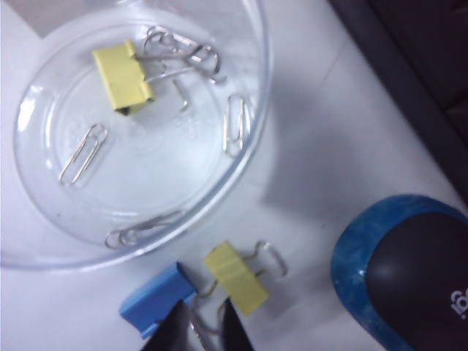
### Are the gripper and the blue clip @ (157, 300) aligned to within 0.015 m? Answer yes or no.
no

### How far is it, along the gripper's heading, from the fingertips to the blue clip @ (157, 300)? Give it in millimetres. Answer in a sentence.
Along the tool axis, the blue clip @ (157, 300) sits beyond the tool tip by 18 mm.

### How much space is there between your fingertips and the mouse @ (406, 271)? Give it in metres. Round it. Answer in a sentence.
The gap between the jaw tips and the mouse @ (406, 271) is about 0.06 m.

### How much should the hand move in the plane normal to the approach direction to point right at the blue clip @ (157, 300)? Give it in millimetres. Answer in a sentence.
The in-plane displacement from the gripper axis to the blue clip @ (157, 300) amounts to 21 mm to the left and 22 mm down.

